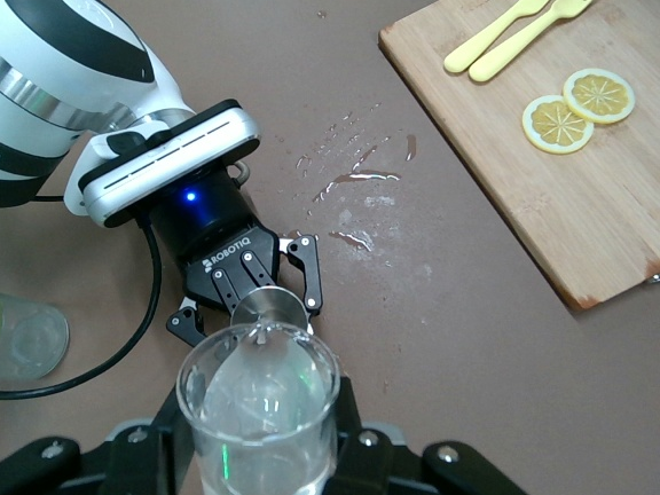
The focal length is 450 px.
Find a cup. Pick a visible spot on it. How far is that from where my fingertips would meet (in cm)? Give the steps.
Where the fingertips would meet: at (266, 401), depth ≈ 16.4 cm
Cup: at (259, 415), depth ≈ 15.0 cm
Forward = object depth - fingertip depth = 15.0 - 16.4 = -1.4 cm
Right of the fingertips ≈ -0.2 cm
Down from the fingertips ≈ 0.0 cm
Straight-line distance = √(forward² + right² + down²) = √((-1.4)² + (-0.2)² + 0.0²) = 1.4 cm
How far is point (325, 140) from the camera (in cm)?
45.0
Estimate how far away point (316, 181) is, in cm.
43.7
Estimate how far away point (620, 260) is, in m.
0.351
